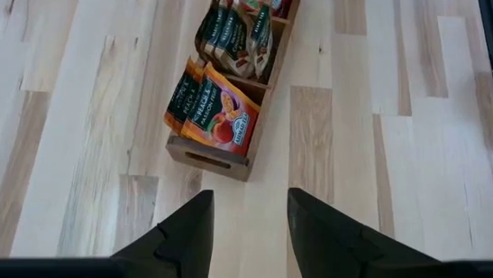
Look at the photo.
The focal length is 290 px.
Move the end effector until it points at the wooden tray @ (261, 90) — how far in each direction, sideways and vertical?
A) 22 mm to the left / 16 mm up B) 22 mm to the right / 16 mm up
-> B)
